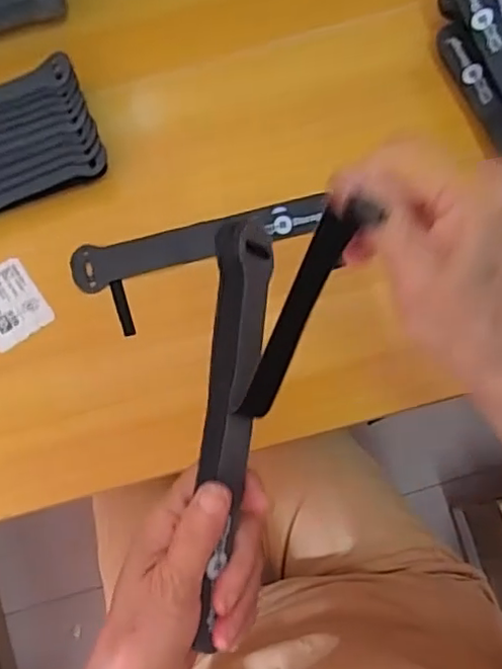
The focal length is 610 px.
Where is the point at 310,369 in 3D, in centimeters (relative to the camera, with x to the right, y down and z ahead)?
(4.4, 3.3, 48.9)

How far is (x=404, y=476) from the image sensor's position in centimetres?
96.4

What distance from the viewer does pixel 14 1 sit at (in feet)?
1.571

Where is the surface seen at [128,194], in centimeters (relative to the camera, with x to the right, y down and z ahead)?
(-9.4, -9.7, 48.2)

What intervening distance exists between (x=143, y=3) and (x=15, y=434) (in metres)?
0.355

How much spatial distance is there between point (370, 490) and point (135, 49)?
39.2cm

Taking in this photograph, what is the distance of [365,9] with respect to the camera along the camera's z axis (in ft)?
1.782

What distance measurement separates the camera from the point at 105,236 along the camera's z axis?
47.3 centimetres

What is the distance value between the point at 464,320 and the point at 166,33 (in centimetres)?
38.1

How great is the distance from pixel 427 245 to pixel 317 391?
24.0 cm

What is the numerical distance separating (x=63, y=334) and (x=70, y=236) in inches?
2.91

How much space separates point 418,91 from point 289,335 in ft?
1.040

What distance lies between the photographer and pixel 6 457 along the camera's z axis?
0.426 metres

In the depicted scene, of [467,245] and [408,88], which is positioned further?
[408,88]

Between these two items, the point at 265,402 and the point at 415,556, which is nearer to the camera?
the point at 265,402

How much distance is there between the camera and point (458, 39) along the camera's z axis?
51.2 cm

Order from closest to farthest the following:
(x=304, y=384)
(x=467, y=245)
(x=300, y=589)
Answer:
(x=467, y=245), (x=300, y=589), (x=304, y=384)

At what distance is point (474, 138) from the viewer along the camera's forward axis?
51.3 centimetres

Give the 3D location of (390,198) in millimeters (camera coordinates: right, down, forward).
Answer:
(54, -50, 268)

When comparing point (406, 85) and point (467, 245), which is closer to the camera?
point (467, 245)

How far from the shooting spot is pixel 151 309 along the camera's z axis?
1.517 ft

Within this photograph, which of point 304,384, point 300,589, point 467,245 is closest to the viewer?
point 467,245

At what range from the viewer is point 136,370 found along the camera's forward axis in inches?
17.83
